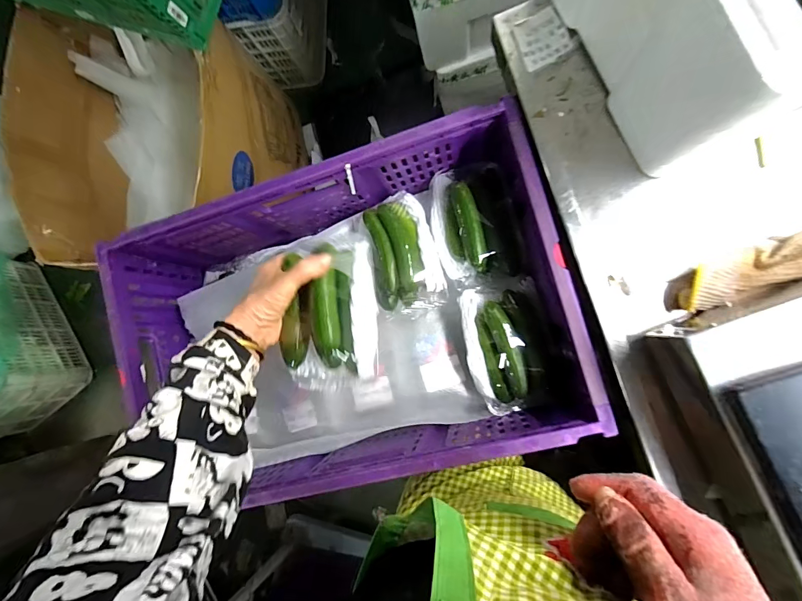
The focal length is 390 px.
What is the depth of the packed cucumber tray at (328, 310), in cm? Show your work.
Endpoints: (328, 242), (328, 368)
Physical size ≈ 14.4 cm
Apparent size = 368 - 242 = 126 px
Depth = focal length * physical size / apparent size = 390 * 14.4 / 126 = 44.6 cm
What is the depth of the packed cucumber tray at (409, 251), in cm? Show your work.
Endpoints: (396, 194), (418, 304)
Physical size ≈ 16.7 cm
Apparent size = sqrt((418 - 396)^2 + (304 - 194)^2) = 112 px
Depth = focal length * physical size / apparent size = 390 * 16.7 / 112 = 58.2 cm
